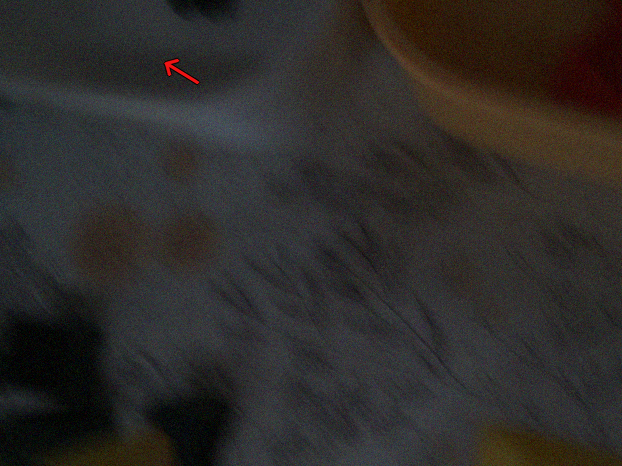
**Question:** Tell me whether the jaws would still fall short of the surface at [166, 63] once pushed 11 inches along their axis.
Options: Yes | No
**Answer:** No

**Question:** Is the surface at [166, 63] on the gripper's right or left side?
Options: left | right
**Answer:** left

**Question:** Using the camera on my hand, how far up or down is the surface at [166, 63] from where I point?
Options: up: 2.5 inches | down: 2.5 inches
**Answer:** up: 2.5 inches

